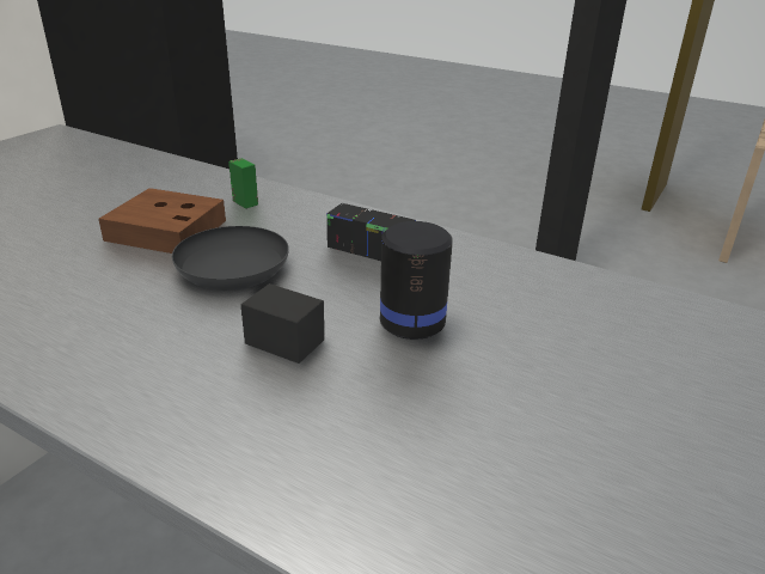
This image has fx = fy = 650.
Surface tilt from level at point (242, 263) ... 0°
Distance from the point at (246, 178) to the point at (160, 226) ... 17 cm
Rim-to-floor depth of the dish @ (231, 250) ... 2 cm
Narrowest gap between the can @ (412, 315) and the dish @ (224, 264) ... 15 cm
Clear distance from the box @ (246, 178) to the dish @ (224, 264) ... 11 cm
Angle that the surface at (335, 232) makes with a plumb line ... 0°
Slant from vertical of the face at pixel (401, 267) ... 0°
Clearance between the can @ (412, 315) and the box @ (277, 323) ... 7 cm
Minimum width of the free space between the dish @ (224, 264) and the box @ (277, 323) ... 7 cm
